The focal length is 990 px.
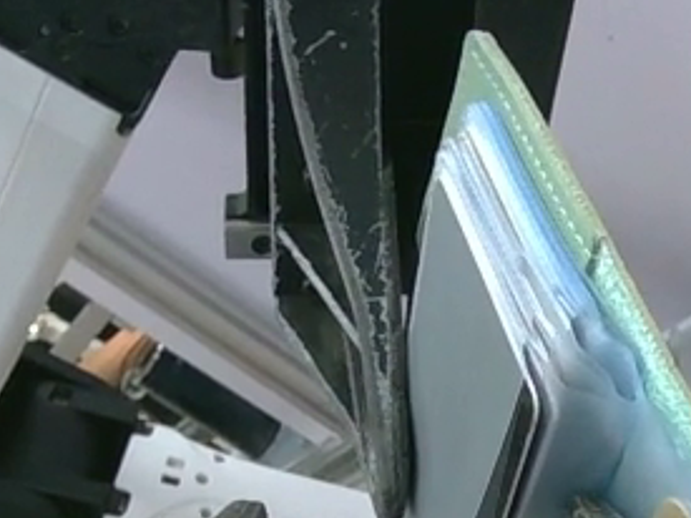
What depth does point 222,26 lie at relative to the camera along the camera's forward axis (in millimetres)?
288

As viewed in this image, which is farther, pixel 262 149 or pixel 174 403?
pixel 174 403

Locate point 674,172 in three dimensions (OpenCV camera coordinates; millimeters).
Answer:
(214, -56, 642)

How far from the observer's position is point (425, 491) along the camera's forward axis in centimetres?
18.3

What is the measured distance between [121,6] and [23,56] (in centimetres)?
4.0

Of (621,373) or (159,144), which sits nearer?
(621,373)

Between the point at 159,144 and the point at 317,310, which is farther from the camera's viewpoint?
the point at 159,144

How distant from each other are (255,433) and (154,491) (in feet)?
3.188

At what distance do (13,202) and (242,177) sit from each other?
0.379m

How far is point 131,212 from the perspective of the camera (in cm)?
76.5

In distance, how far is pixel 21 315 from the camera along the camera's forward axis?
1.232 feet

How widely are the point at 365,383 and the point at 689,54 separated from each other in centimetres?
46.3

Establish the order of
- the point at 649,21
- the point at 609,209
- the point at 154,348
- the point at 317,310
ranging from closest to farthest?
the point at 317,310 < the point at 649,21 < the point at 609,209 < the point at 154,348

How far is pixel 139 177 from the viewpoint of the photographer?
74.0cm

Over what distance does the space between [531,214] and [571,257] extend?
0.011 m

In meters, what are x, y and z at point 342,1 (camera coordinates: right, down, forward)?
(0.000, -0.049, 0.198)

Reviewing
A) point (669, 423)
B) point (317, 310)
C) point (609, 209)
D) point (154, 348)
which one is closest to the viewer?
point (669, 423)

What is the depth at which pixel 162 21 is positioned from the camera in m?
0.290

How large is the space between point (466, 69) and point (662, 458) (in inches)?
3.10

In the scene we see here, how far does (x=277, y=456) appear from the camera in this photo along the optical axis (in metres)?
1.335

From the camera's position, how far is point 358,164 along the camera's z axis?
20.0 centimetres

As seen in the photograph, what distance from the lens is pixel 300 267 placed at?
0.231 m

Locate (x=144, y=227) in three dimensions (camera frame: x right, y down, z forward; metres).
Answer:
(-0.151, -0.022, 0.772)
